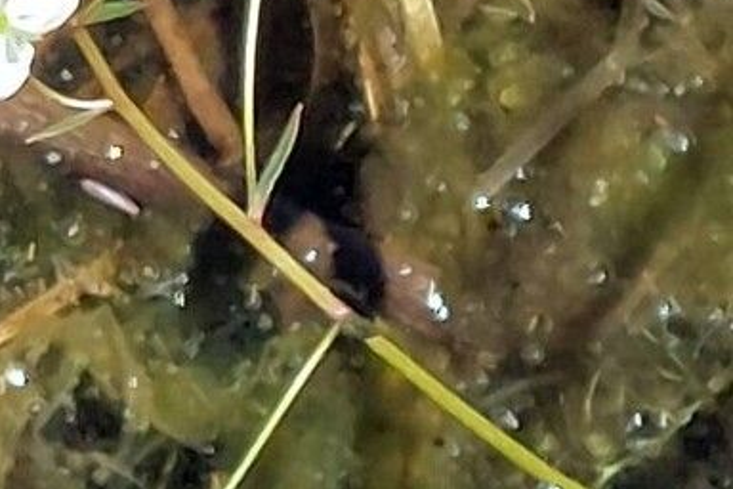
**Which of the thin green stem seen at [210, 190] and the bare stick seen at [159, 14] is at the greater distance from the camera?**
bare stick

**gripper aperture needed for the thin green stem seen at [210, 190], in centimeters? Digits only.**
0.1

